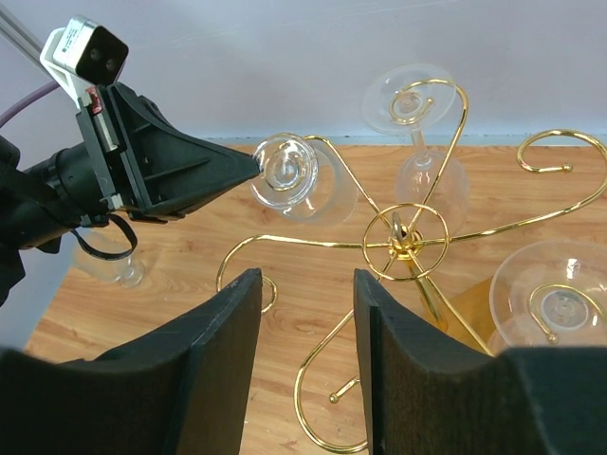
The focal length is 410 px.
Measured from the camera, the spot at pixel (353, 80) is 25.8 in away.
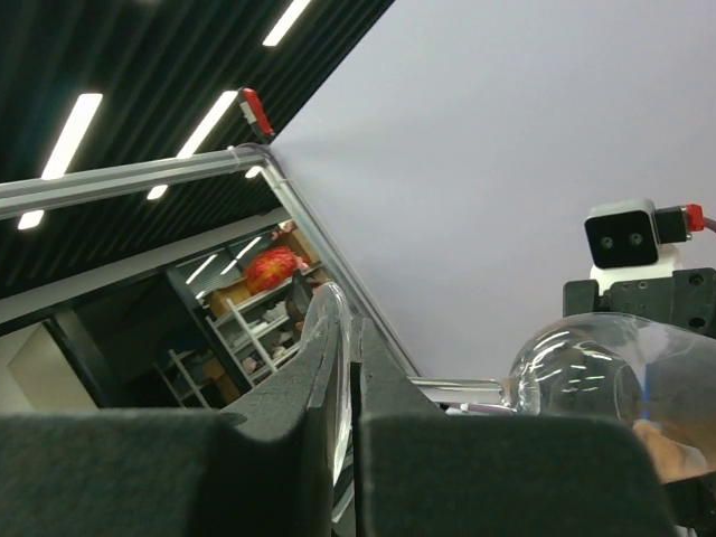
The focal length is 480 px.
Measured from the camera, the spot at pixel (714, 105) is 22.1 in away.
